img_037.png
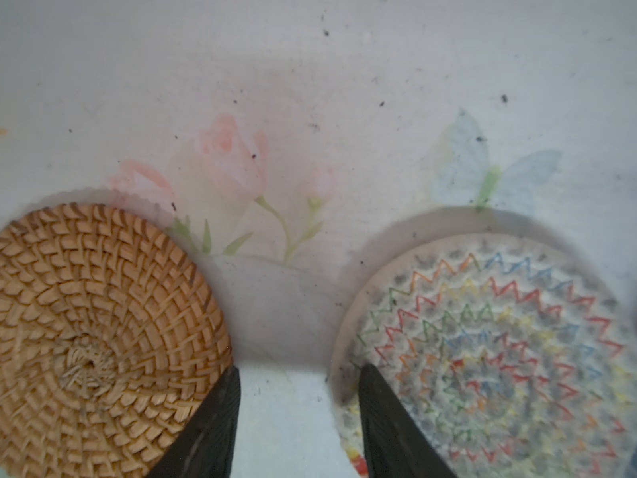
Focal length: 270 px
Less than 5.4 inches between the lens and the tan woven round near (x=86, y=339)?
yes
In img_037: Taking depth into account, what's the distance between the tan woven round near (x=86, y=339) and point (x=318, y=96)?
approx. 4.7 inches
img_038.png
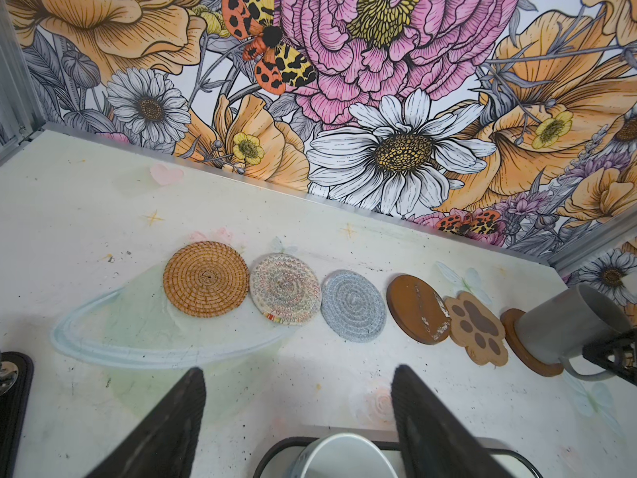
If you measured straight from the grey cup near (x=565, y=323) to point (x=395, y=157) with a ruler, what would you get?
approx. 14.0 inches
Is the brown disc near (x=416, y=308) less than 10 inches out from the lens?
no
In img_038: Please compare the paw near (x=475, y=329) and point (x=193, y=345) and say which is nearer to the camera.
point (x=193, y=345)
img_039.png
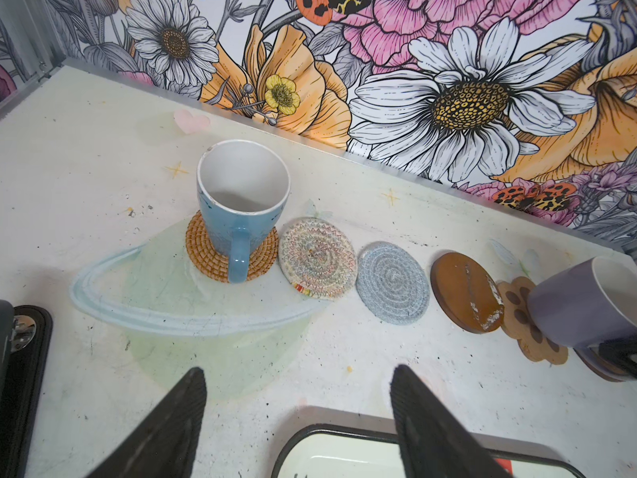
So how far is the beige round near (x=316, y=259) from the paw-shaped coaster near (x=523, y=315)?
approx. 12.6 inches
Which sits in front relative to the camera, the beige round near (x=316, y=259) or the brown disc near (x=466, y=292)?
the beige round
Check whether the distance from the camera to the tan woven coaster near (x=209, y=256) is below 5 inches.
no
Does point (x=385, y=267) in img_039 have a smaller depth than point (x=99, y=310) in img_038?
no
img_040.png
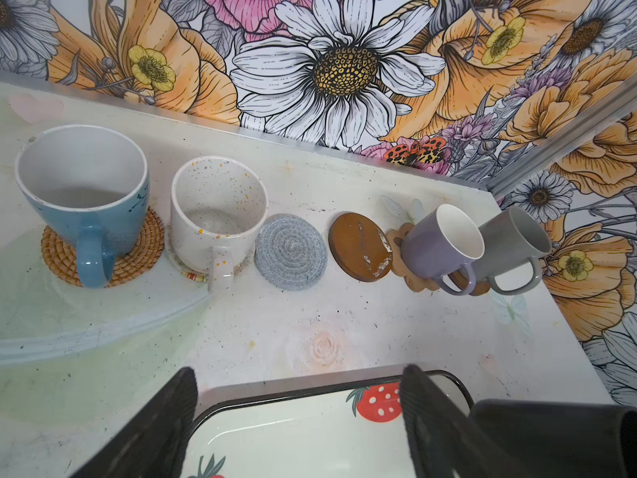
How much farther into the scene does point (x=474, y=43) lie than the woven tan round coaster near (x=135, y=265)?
approx. 6.4 inches
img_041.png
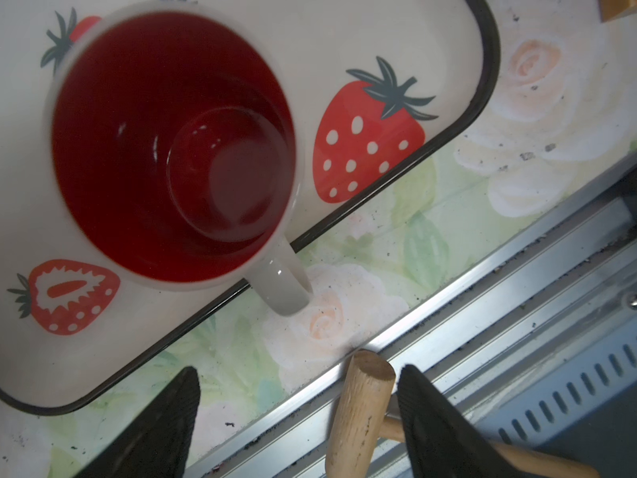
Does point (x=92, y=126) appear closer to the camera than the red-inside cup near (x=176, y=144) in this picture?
yes
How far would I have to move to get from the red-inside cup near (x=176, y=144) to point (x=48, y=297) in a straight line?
approx. 5.0 inches
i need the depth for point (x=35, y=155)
approx. 6.0 inches
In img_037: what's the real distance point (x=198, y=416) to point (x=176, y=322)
approx. 1.4 inches
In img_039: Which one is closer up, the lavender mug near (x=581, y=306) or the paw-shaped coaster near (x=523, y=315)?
the lavender mug
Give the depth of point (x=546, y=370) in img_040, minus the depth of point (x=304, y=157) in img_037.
15.5 inches
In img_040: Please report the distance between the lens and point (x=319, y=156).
approx. 19.8 inches
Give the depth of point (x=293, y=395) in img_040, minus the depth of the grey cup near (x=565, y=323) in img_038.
-6.3 inches
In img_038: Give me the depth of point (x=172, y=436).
approx. 2.8 inches
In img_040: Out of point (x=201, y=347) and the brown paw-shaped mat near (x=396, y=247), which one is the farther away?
the brown paw-shaped mat near (x=396, y=247)
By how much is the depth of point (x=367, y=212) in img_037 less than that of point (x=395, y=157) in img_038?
16.5 inches
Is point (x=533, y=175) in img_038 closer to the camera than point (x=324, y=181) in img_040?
no
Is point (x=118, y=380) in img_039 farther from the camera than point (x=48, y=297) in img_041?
yes
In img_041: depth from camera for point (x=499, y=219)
approx. 7.2 inches
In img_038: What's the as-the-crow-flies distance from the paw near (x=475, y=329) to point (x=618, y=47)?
approx. 17.3 inches
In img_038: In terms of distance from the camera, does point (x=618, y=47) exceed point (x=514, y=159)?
no
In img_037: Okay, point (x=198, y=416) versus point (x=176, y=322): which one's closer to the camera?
point (x=198, y=416)
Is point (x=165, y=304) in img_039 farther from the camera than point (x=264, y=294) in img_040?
no
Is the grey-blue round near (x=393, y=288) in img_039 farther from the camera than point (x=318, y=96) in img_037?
yes
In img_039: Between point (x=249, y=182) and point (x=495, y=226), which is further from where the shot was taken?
point (x=495, y=226)
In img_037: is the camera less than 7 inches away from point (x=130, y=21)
yes
